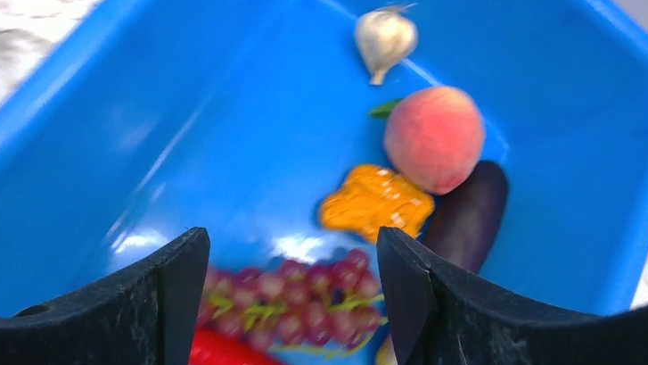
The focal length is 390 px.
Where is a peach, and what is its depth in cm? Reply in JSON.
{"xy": [435, 123], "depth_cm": 26.3}
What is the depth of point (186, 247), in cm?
11.9
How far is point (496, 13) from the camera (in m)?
0.27
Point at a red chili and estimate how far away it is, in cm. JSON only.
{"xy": [223, 357], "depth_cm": 23.9}
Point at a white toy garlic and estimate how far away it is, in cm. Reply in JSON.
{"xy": [385, 31], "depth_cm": 28.9}
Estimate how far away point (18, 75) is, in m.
0.26
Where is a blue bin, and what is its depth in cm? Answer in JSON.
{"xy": [186, 121], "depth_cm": 28.1}
